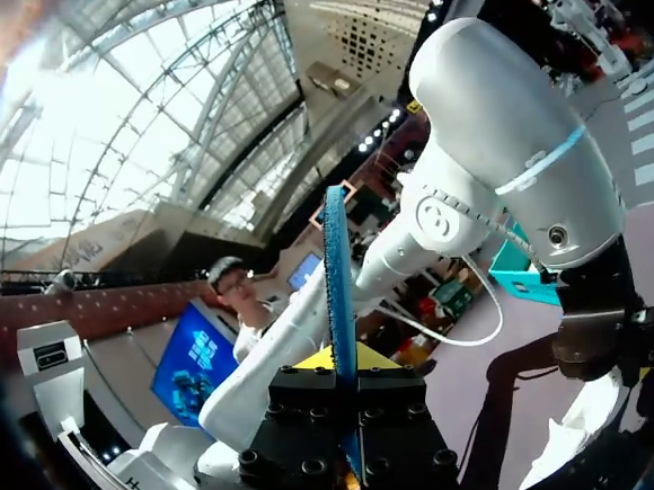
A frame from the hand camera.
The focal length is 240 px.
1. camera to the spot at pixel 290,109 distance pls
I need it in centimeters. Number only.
565.8
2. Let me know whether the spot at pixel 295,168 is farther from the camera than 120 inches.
Yep
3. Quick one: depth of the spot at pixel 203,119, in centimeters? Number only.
396.1
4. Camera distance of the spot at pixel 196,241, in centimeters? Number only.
528.5
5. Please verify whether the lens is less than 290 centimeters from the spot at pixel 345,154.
Nope
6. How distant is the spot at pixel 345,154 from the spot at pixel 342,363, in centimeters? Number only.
730.7
